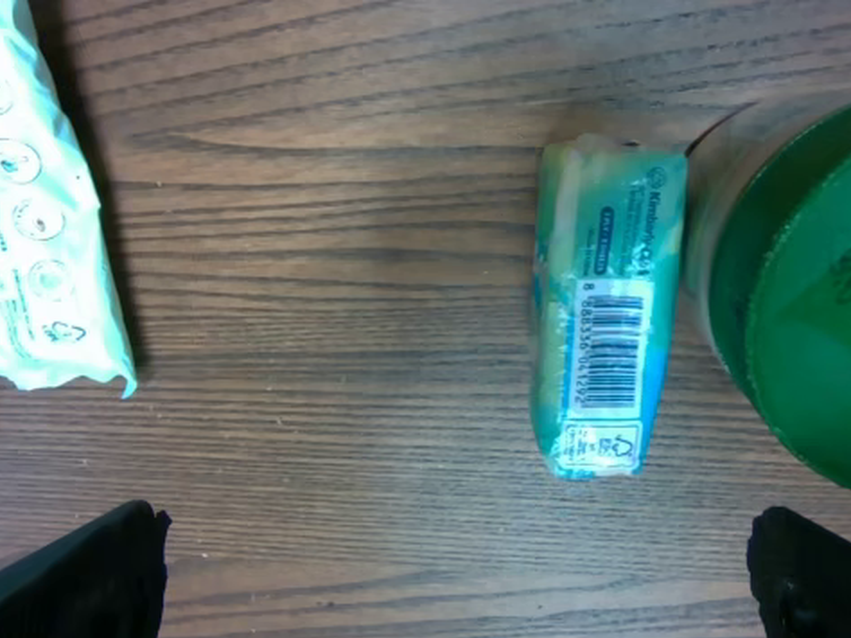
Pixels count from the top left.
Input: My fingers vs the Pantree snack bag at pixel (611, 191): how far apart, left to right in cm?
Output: 2.8 centimeters right
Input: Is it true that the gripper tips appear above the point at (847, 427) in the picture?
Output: no
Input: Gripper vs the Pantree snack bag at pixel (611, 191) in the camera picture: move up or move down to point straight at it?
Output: up
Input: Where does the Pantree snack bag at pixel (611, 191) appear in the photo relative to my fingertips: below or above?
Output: above
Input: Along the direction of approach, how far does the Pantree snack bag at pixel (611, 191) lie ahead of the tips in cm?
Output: 4.5 centimeters
